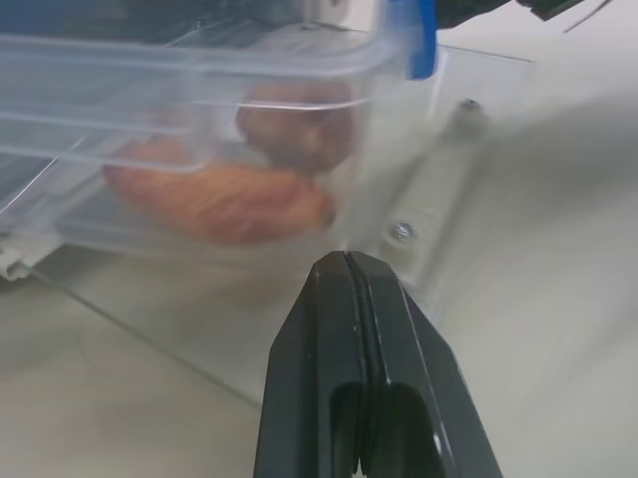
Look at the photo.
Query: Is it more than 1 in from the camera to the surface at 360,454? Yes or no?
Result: yes
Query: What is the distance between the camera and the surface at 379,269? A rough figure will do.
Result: Approximately 8 cm.
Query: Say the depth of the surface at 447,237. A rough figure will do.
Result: I'd estimate 17 cm.
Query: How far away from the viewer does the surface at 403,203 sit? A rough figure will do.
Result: I'd say 18 cm.
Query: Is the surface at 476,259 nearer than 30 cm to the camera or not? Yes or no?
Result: yes
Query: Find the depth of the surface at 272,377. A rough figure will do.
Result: I'd say 6 cm.
